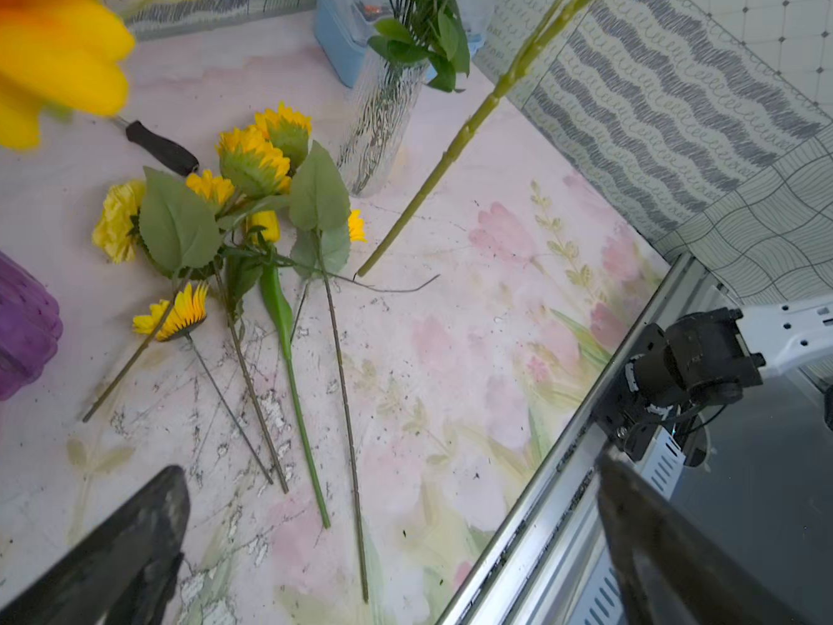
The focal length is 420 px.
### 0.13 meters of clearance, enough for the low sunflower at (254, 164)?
yep

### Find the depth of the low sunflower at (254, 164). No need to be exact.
17 inches

